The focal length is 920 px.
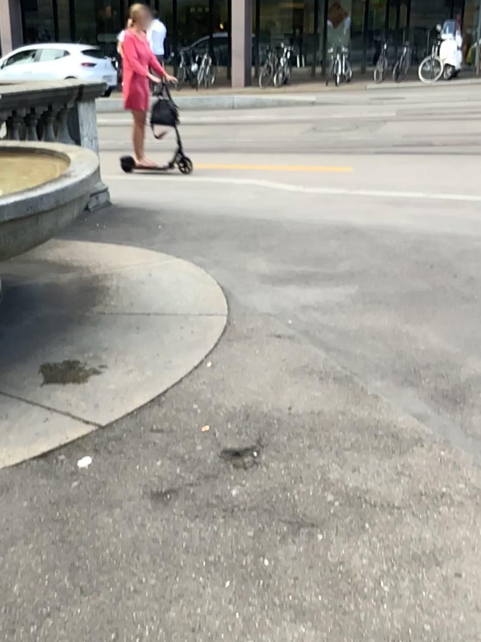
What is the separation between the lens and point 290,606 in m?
2.50

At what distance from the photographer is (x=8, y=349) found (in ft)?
14.3

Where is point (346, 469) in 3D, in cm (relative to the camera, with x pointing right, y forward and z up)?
(38, 328, -53)

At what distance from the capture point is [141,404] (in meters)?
3.80

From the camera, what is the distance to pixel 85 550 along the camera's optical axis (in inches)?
109

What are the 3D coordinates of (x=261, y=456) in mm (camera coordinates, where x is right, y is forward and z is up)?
(74, 3379, -499)

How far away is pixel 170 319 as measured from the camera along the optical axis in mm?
4849

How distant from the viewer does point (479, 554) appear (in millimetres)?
2739

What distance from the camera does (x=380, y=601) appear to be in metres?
2.52

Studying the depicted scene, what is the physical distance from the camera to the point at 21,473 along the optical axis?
3.22 metres

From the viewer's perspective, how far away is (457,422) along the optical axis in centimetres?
366
